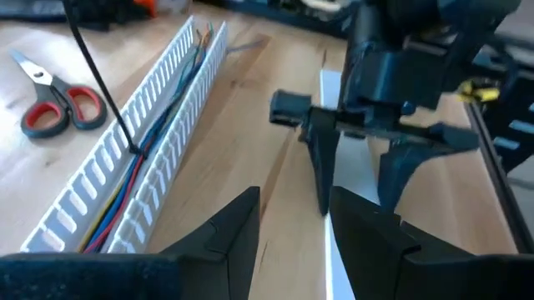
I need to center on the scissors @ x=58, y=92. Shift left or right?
Looks like left.
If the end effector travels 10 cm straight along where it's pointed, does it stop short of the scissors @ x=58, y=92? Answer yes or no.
yes
